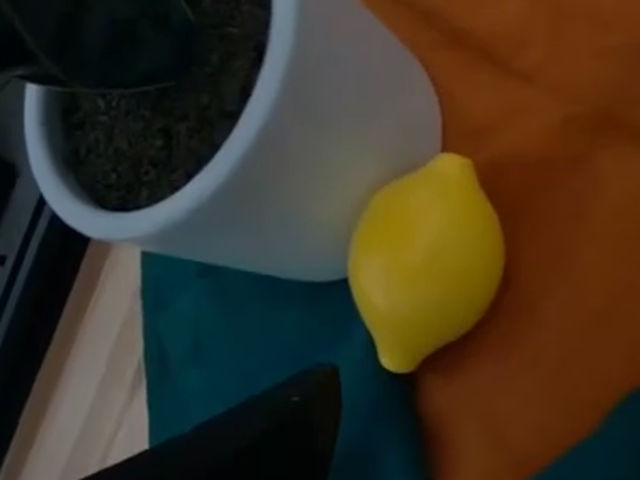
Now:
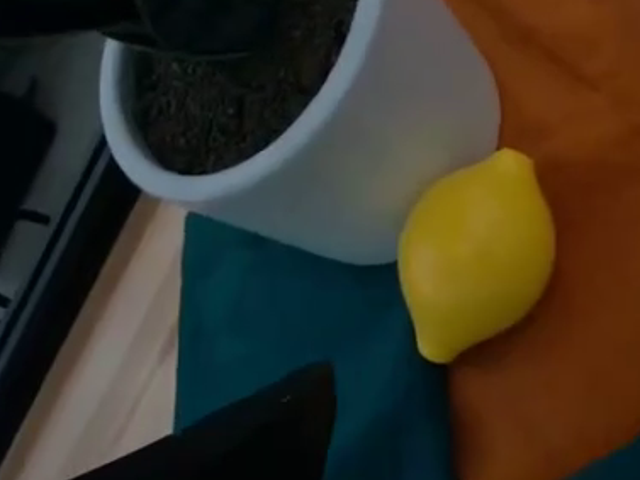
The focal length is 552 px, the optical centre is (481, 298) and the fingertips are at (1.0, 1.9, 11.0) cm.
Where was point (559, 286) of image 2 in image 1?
[512, 286]
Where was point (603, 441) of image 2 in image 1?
[567, 437]
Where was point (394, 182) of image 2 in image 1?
[336, 196]
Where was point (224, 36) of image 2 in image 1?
[139, 68]
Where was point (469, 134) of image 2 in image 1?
[411, 141]
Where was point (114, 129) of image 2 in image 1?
[44, 171]
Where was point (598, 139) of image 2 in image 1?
[537, 135]
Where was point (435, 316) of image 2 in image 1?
[391, 325]
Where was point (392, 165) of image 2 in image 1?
[331, 179]
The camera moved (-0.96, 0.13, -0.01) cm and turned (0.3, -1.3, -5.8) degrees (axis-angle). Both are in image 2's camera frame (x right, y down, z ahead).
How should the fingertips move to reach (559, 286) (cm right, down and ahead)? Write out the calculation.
In image 1: (512, 286)
Lens distortion: small
With the camera's turn undone = (512, 286) rotated by (-0.3, 1.3, 5.8) degrees = (525, 293)
Parallax in x = 525 - 559 = -34 px
Pixels from centre = 525 - 481 = 44 px
Depth = (focal length * move right - pixels from centre * move ahead) / parallax = (552 * (-0.96) - 44 * (-0.01)) / (-34) = (-529.92 - (-0.44)) / (-34) = -529.48 / (-34) = 15.6 cm
Right of the camera = (x - centre x) * depth / focal length = (559 - 481) * 15.6 / 552 = 2.2 cm
Down from the camera = (y - centre y) * depth / focal length = (286 - 298) * 15.6 / 552 = -0.3 cm
From the fingertips = (right, down, depth) - fingertips = (2.2, -0.3, 15.6) - (1.0, 1.9, 11.0) = (1.2, -2.2, 4.6) cm
Is that point where the fingertips would close? no
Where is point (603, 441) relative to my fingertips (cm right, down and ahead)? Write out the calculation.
In image 1: (567, 437)
Lens distortion: small
With the camera's turn undone = (567, 437) rotated by (-0.3, 1.3, 5.8) degrees = (565, 449)
Parallax in x = 565 - 603 = -38 px
Pixels from centre = 565 - 481 = 84 px
Depth = (focal length * move right - pixels from centre * move ahead) / parallax = (552 * (-0.96) - 84 * (-0.01)) / (-38) = (-529.92 - (-0.84)) / (-38) = -529.08 / (-38) = 13.9 cm
Right of the camera = (x - centre x) * depth / focal length = (603 - 481) * 13.9 / 552 = 3.1 cm
Down from the camera = (y - centre y) * depth / focal length = (441 - 298) * 13.9 / 552 = 3.6 cm
From the fingertips = (right, down, depth) - fingertips = (3.1, 3.6, 13.9) - (1.0, 1.9, 11.0) = (2.1, 1.7, 2.9) cm
Is that point where the fingertips would close? no
